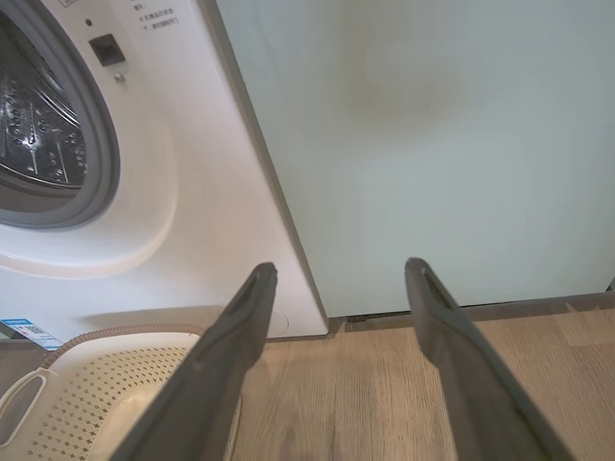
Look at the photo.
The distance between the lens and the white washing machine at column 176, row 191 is 35 centimeters.
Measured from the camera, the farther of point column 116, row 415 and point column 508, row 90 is point column 116, row 415.
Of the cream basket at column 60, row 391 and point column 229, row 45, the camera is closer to point column 229, row 45.
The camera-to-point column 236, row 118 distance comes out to 28 centimeters.
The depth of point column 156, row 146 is 33 centimeters.
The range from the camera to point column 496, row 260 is 38 centimeters.
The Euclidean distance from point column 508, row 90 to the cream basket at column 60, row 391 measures 70 centimeters.
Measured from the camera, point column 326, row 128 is 28 centimeters away.
